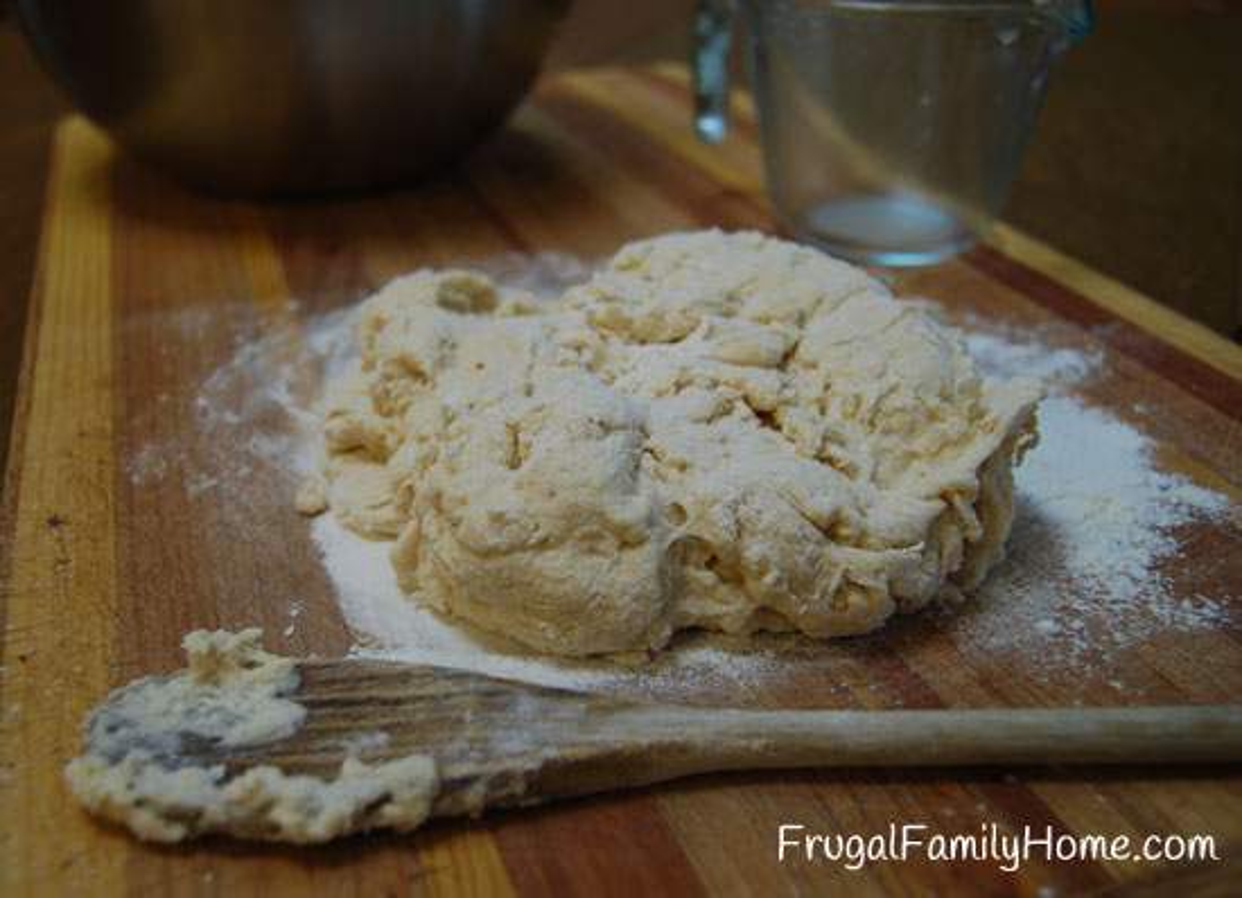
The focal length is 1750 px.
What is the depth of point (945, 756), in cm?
46.6
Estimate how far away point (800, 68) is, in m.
0.711
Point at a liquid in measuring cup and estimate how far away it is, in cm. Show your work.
Location: (884, 229)
Endpoints: (789, 222), (972, 235)
Size in the image = √((972 - 789)² + (235 - 222)²) = 183 px
True size ≈ 7.5 cm
Depth = focal length · true size / size in the image = 1750 · 7.5 / 183 = 71.7 cm
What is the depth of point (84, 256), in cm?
72.1
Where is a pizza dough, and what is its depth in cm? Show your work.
Location: (674, 447)
Endpoints: (328, 441), (1019, 454)
Size in the image = √((1019 - 328)² + (454 - 441)²) = 691 px
True size ≈ 20.8 cm
Depth = focal length · true size / size in the image = 1750 · 20.8 / 691 = 52.7 cm
